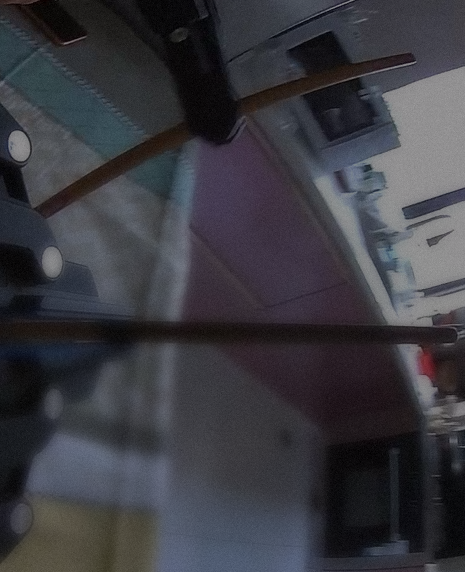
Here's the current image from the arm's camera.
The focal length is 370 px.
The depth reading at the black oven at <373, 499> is 181 centimetres.
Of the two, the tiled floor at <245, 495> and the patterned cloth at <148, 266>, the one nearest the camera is the patterned cloth.
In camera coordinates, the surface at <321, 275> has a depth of 113 centimetres.
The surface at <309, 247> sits 104 centimetres from the camera.
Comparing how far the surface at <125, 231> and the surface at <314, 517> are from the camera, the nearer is the surface at <125, 231>.
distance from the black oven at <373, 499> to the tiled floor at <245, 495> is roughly 86 centimetres
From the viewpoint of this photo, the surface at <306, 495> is 198 centimetres away.
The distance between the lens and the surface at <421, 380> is 193 centimetres.
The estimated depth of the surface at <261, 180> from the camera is 89 centimetres.
